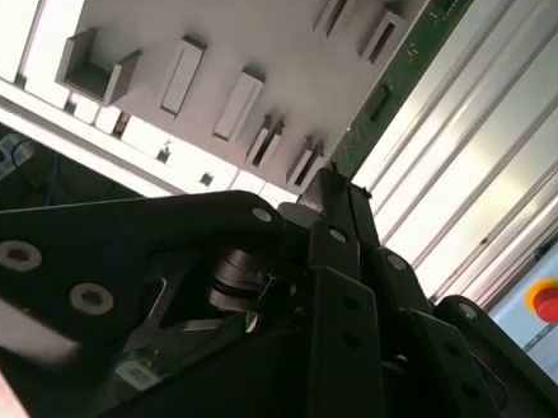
Figure out whether the ram at (413, 65) or point (340, 70) is nearer the camera.
A. the ram at (413, 65) B. point (340, 70)
-> A.
If you measured from the camera, would point (225, 409) or point (373, 254) be closer?
A. point (373, 254) B. point (225, 409)
-> B.
Point (117, 226) closer than 170 mm to the lens?
A. No B. Yes
-> B.
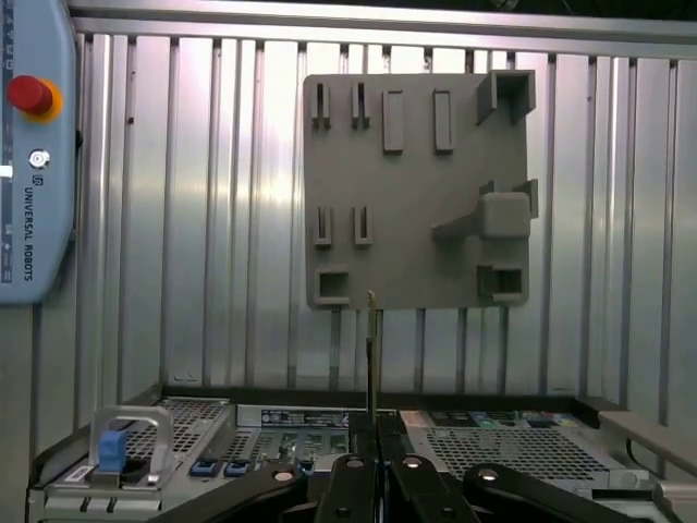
Figure out whether point (131, 479) or point (549, 205) is nearer the camera.
A. point (549, 205) B. point (131, 479)
-> B.
If you measured from the camera, would point (424, 239) or point (219, 425) be closer?
A. point (424, 239) B. point (219, 425)
-> B.
Point (381, 179) closer than 800 mm to the lens?
A. No B. Yes
-> B.
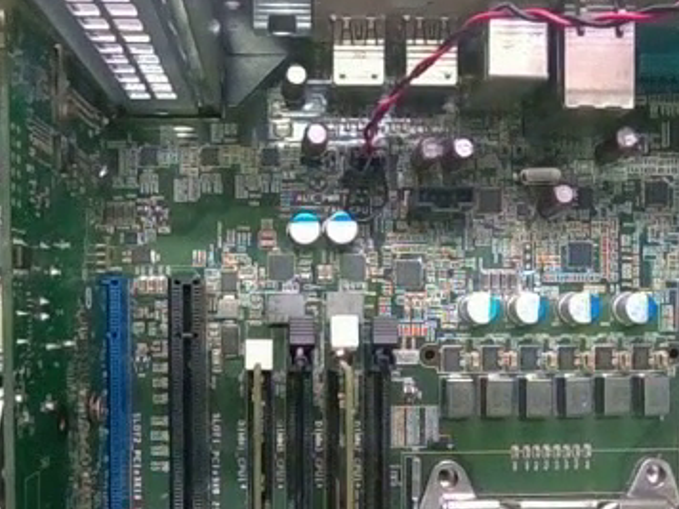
Figure out whether point (531, 435) or point (52, 315) is nearer the camera.
A. point (52, 315) B. point (531, 435)
-> A.
If you measured from the camera, would point (46, 498) or point (485, 317) be closer?
A. point (46, 498) B. point (485, 317)
-> A.
Point (430, 201) closer than 90 mm to the lens?
A. Yes B. No
-> B.
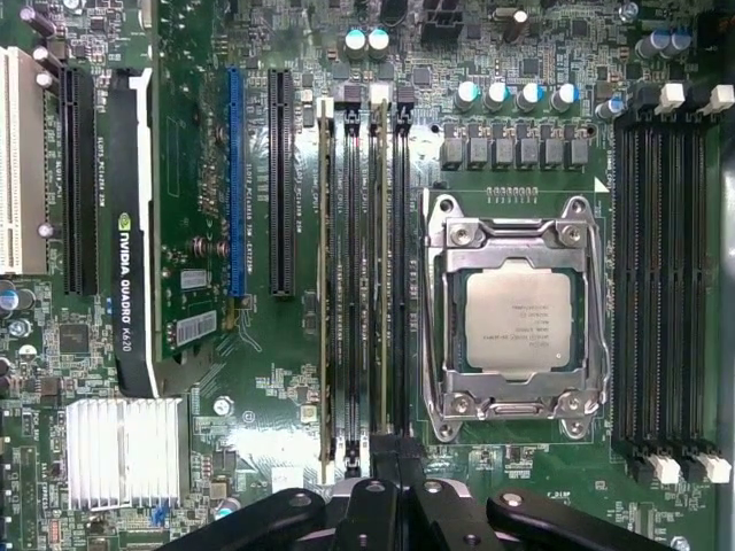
Figure out whether the processor socket at (516, 316) or the graphics card at (132, 254) is nearer the camera.
A. the processor socket B. the graphics card
-> B.
If you measured from the camera, would the finned heatsink at (121, 451) or point (198, 57) be closer?
A. the finned heatsink at (121, 451) B. point (198, 57)
-> B.
Point (311, 304) closer than 93 mm to the lens?
A. Yes B. No
-> B.
